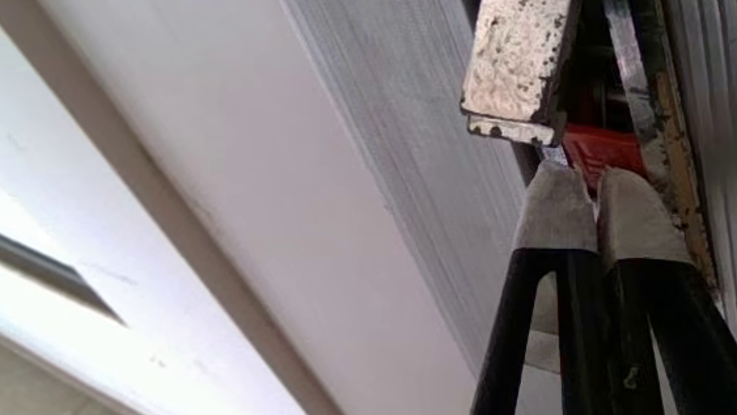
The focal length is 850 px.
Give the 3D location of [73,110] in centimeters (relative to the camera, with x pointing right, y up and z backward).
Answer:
(-25.0, 8.3, -79.2)

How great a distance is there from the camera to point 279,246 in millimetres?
809

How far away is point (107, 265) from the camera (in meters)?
1.036

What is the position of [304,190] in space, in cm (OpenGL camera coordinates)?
(-4.8, 1.3, -69.2)

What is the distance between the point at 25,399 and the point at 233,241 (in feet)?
5.679

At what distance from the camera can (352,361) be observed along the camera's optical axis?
0.934 metres

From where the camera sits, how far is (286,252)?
2.660 ft

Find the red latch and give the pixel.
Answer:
(601,144)

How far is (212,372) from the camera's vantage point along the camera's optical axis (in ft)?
3.858

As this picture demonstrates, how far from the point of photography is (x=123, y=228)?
3.019 ft

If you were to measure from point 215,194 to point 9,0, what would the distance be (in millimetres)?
223

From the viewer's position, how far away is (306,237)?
75.5 cm

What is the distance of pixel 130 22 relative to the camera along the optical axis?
667 millimetres
